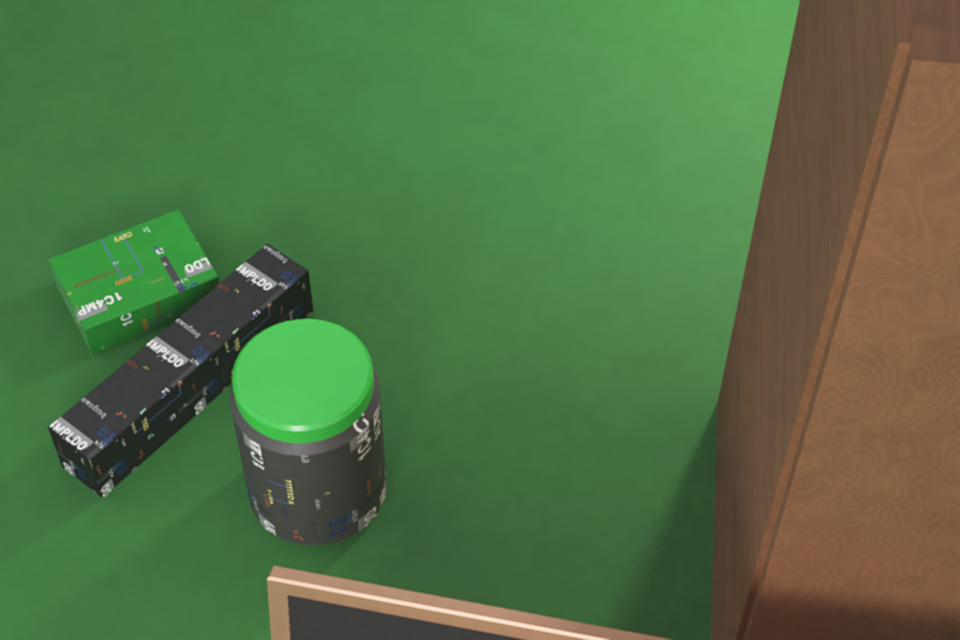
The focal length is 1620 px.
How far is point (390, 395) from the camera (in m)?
1.008
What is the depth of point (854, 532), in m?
0.677
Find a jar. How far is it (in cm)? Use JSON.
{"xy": [309, 431], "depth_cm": 85.0}
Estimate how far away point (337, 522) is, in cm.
91.9
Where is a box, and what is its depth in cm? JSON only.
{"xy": [177, 371], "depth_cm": 96.6}
